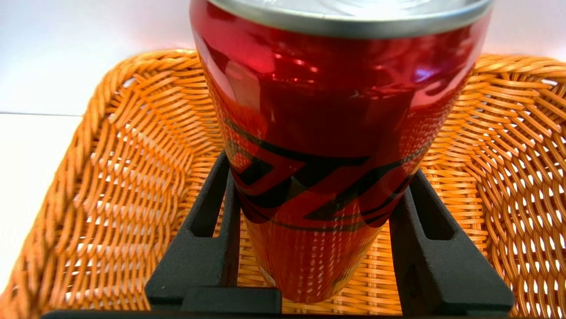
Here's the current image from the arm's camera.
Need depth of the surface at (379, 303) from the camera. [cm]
18.1 cm

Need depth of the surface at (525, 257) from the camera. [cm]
17.1 cm

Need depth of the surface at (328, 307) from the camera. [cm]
18.3 cm

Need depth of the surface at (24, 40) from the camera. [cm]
20.4 cm

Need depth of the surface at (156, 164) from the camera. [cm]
21.3 cm

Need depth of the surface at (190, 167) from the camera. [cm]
24.2 cm

